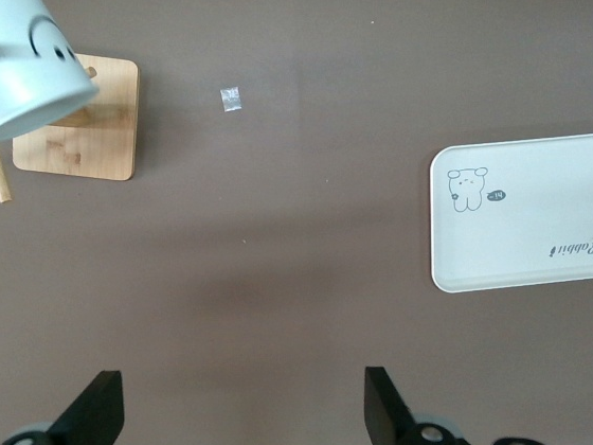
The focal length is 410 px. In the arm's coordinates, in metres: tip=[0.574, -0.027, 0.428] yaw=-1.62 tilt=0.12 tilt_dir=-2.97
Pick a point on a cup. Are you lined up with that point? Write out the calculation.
Cup: pixel (13, 69)
Where the gripper would land: (256, 204)
Error right in the picture ≈ -0.159 m
Error up in the picture ≈ 0.144 m
Picture right, in the arm's axes = (cos(yaw), sin(yaw)) = (cos(-1.62), sin(-1.62)) = (-0.049, -0.999)
Picture up, in the arm's axes = (-sin(yaw), cos(yaw)) = (0.999, -0.049)
Move = error right × picture right + error up × picture up = -0.159 × (-0.049, -0.999) + 0.144 × (0.999, -0.049) = (0.152, 0.152) m
New position = tip + move = (0.574, -0.027) + (0.152, 0.152) = (0.726, 0.125) m
Length of the move = √(0.152² + 0.152²) = 0.215 m
Lined up (within 0.02 m)? 0.215 ≥ 0.02, so no
